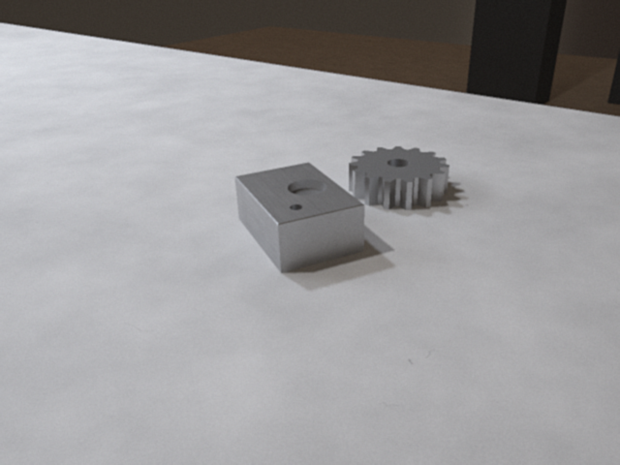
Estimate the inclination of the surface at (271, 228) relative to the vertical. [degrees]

0 degrees

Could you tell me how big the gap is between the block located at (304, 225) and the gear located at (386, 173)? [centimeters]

2.6 centimeters

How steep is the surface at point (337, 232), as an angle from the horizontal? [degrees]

90 degrees

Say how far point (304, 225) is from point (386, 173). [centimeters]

8.6 centimeters

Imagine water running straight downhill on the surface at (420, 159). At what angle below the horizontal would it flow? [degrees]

0 degrees

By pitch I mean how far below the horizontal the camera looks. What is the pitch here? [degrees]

28 degrees

